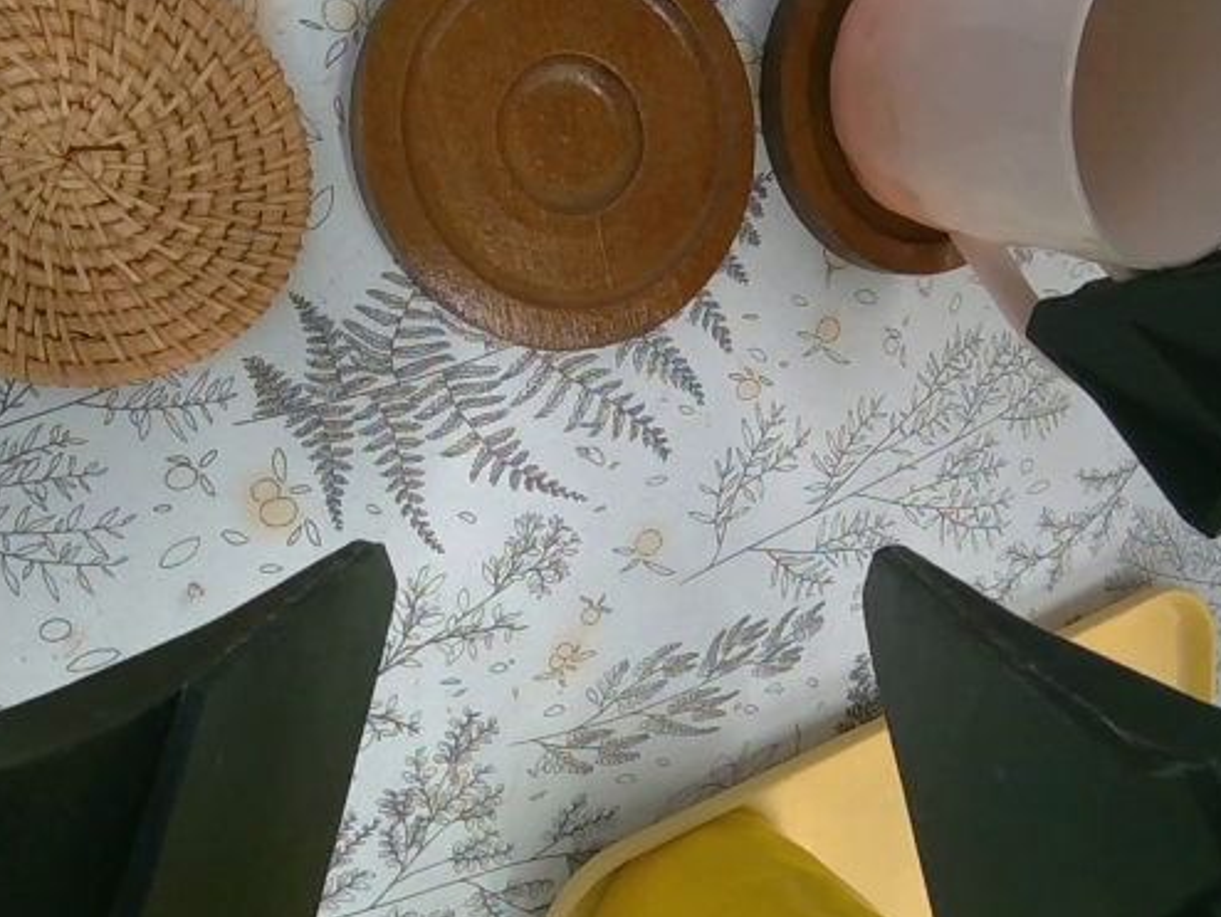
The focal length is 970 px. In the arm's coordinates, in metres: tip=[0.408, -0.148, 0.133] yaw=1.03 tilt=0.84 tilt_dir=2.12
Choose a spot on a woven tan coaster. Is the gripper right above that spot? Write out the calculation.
Woven tan coaster: at (75, 132)
Where the gripper would land: (424, 447)
Error right in the image: about -0.075 m
Error up in the image: about 0.074 m
Image right, in the arm's axes = (cos(yaw), sin(yaw)) = (cos(1.03), sin(1.03)) = (0.515, 0.857)
Image up, in the arm's axes = (-sin(yaw), cos(yaw)) = (-0.857, 0.515)
Move = error right * image right + error up * image up = -0.075 * (0.515, 0.857) + 0.074 * (-0.857, 0.515) = (-0.102, -0.026) m
Goal = tip + move = (0.408, -0.148) + (-0.102, -0.026) = (0.306, -0.174) m
Length of the move = sqrt((-0.102)^2 + (-0.026)^2) = 0.105 m
Lined up (within 0.02 m)? 0.105 >= 0.02, so no
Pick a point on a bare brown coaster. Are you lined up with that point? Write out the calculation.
Bare brown coaster: at (559, 127)
Where the gripper would land: (424, 447)
Error right in the image: about 0.036 m
Error up in the image: about 0.082 m
Image right, in the arm's axes = (cos(yaw), sin(yaw)) = (cos(1.03), sin(1.03)) = (0.515, 0.857)
Image up, in the arm's axes = (-sin(yaw), cos(yaw)) = (-0.857, 0.515)
Move = error right * image right + error up * image up = 0.036 * (0.515, 0.857) + 0.082 * (-0.857, 0.515) = (-0.052, 0.073) m
Goal = tip + move = (0.408, -0.148) + (-0.052, 0.073) = (0.356, -0.075) m
Length of the move = sqrt((-0.052)^2 + 0.073^2) = 0.090 m
Lined up (within 0.02 m)? 0.090 >= 0.02, so no
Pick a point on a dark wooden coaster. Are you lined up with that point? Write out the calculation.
Dark wooden coaster: at (816, 70)
Where the gripper would land: (424, 447)
Error right in the image: about 0.112 m
Error up in the image: about 0.103 m
Image right, in the arm's axes = (cos(yaw), sin(yaw)) = (cos(1.03), sin(1.03)) = (0.515, 0.857)
Image up, in the arm's axes = (-sin(yaw), cos(yaw)) = (-0.857, 0.515)
Move = error right * image right + error up * image up = 0.112 * (0.515, 0.857) + 0.103 * (-0.857, 0.515) = (-0.031, 0.149) m
Goal = tip + move = (0.408, -0.148) + (-0.031, 0.149) = (0.377, 0.001) m
Length of the move = sqrt((-0.031)^2 + 0.149^2) = 0.152 m
Lined up (within 0.02 m)? 0.152 >= 0.02, so no
